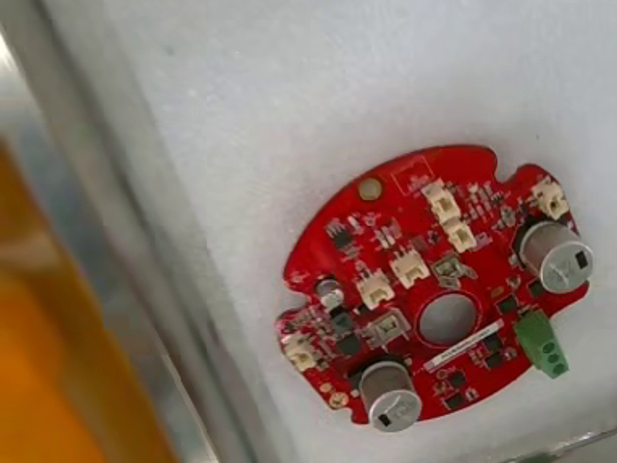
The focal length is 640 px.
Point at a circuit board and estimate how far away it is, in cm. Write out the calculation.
Pixel: (375, 270)
Opposite edges: (280, 340), (575, 229)
Size in pixels = sqrt((575 - 280)**2 + (340 - 229)**2) = 315 px
Physical size ~ 8.8 cm
Distance = focal length * physical size / size in pixels = 640 * 8.8 / 315 = 17.9 cm
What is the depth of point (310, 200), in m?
0.18
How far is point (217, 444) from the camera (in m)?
0.18
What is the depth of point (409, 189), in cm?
16.6
